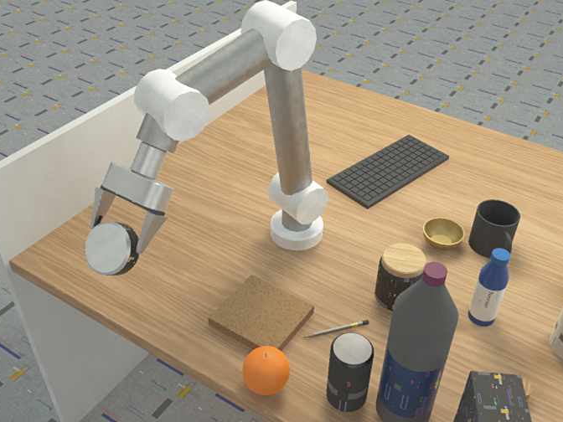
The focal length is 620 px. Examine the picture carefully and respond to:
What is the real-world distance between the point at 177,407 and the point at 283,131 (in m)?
0.933

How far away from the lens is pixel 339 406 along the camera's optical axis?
973 millimetres

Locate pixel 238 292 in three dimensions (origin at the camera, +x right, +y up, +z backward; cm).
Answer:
(-8.0, -15.1, -115.2)

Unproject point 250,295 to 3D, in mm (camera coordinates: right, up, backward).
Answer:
(-58, -157, -1145)

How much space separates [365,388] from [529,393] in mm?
269

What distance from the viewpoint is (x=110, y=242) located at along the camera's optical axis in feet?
3.215

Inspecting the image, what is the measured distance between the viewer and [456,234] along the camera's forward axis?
1.290 meters

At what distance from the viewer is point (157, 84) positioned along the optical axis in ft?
3.145

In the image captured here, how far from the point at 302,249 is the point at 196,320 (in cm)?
26.9

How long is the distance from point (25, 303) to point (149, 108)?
0.607 m

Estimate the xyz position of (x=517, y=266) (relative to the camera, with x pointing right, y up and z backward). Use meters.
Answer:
(0.478, -0.113, -1.240)

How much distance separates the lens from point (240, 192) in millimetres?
1418

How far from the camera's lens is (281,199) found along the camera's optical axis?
1222 mm

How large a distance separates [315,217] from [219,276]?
0.731 ft

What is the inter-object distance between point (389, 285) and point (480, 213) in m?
0.311

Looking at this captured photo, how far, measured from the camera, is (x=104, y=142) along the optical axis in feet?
4.410

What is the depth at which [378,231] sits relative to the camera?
132.0 cm

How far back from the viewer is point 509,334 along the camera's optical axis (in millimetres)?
1105
